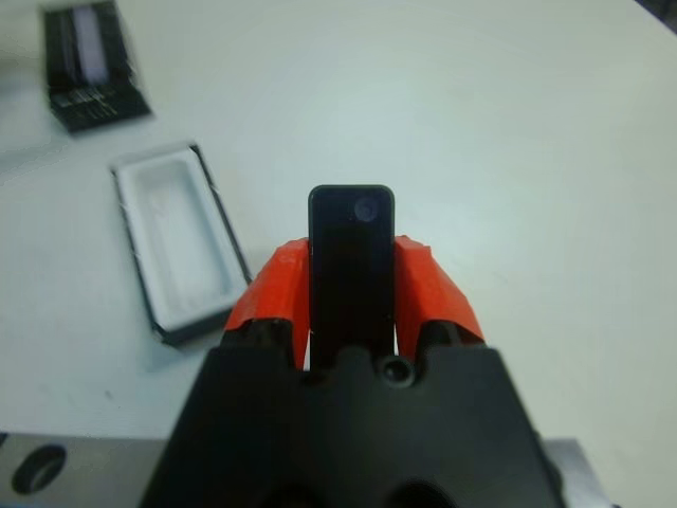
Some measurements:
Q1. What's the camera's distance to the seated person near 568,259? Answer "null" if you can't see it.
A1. null

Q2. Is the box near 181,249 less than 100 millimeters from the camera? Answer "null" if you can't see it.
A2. No.

